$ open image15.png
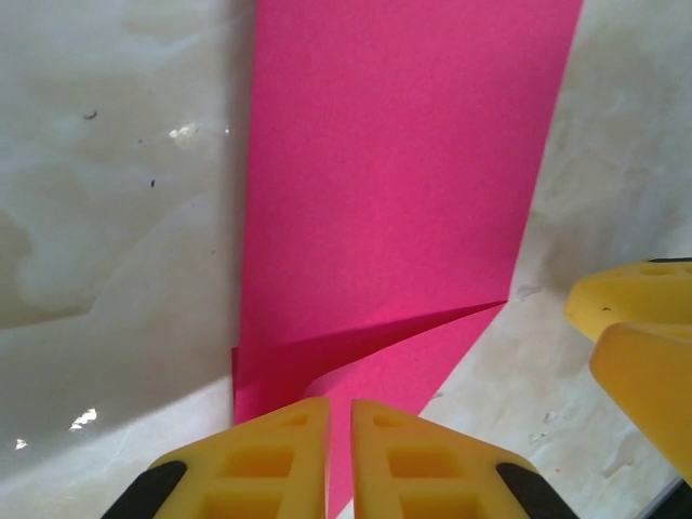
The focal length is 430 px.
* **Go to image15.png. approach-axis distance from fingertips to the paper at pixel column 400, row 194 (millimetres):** 42
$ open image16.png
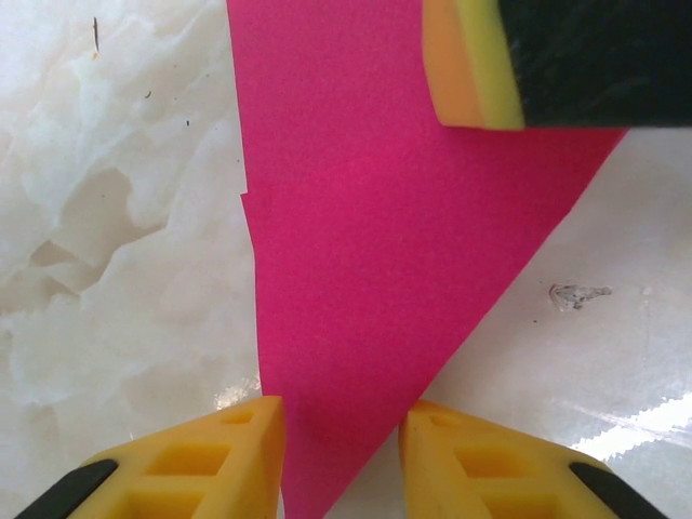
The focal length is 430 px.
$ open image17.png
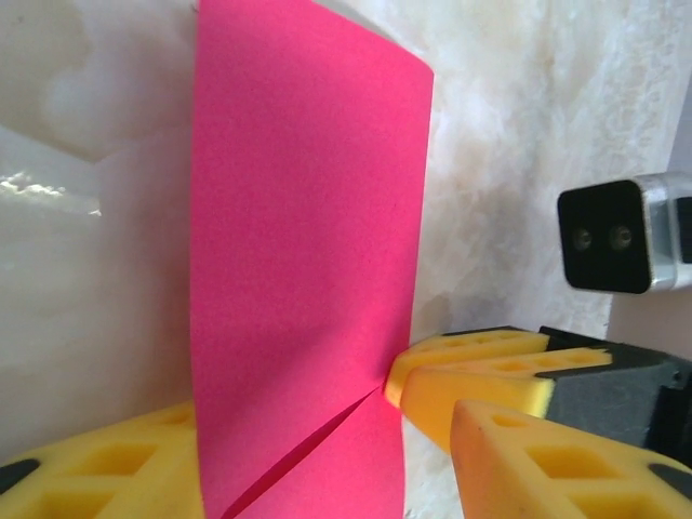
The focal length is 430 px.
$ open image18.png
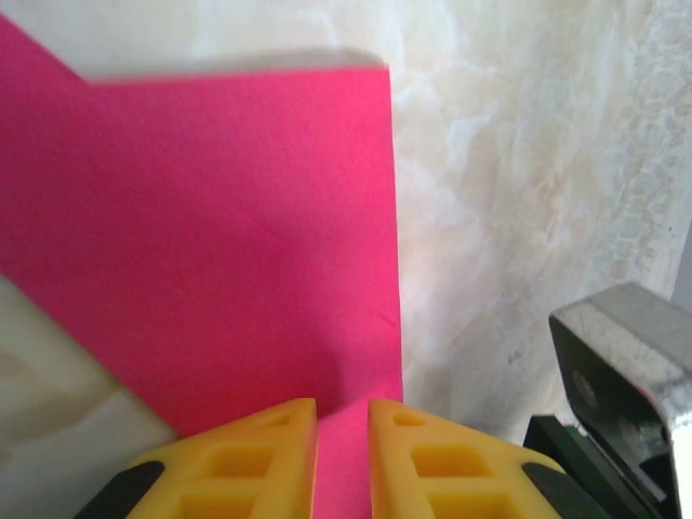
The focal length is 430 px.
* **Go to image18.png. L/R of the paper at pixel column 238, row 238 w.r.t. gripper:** left
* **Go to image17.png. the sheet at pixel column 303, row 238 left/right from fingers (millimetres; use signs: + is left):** +9
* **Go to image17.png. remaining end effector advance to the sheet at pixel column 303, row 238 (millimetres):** 23
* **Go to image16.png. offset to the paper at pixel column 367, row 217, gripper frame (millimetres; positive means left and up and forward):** [-5, +40, +20]
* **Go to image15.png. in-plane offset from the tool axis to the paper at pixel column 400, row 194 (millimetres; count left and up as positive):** [-15, +38]
